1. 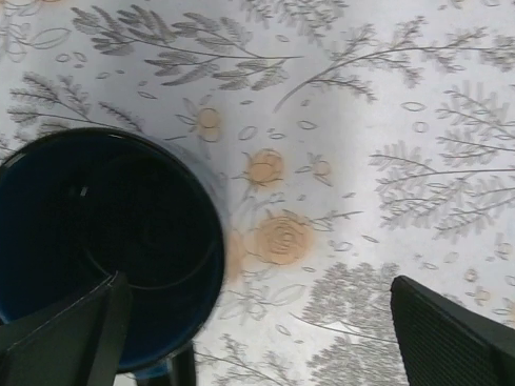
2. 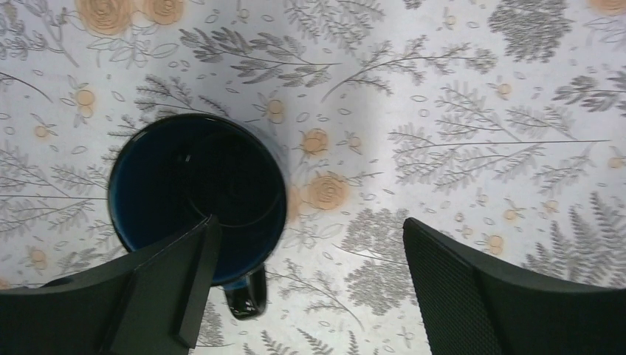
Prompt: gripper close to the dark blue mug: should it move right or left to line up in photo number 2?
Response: left

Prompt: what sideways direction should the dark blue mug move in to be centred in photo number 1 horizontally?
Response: right

